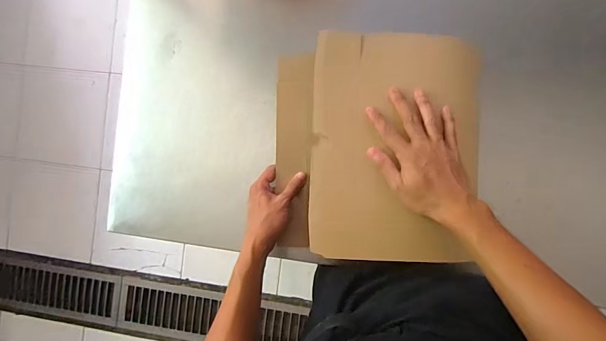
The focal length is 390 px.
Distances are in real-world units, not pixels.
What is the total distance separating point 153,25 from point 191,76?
0.360ft

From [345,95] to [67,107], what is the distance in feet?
5.251

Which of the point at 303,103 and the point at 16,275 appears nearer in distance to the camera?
the point at 303,103

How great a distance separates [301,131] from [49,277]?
5.293 feet

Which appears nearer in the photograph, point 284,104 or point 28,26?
point 284,104

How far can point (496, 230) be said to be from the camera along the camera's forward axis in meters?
0.444

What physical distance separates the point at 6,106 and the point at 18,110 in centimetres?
4.7

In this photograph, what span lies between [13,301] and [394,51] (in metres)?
1.928

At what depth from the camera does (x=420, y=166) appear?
1.675 ft

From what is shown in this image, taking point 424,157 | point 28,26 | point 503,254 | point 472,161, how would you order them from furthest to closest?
point 28,26
point 472,161
point 424,157
point 503,254

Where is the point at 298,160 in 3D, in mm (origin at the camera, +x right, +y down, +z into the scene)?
(-7, -16, 648)

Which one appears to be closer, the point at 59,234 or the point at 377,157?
the point at 377,157

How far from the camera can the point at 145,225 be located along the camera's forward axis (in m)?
0.703

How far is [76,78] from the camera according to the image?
1.688 meters

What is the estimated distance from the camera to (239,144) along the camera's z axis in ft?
2.234

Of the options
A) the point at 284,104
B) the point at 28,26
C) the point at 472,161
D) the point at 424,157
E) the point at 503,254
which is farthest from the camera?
the point at 28,26

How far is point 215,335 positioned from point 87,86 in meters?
1.572

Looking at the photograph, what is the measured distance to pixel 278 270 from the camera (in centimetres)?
153.4

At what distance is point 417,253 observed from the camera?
0.522 m

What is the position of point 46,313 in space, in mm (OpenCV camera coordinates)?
(-1129, 628, 1718)

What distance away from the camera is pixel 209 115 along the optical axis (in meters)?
0.683

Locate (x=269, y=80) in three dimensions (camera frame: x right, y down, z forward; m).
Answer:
(-0.059, -0.156, 0.678)

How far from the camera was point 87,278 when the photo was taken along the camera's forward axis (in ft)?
5.439
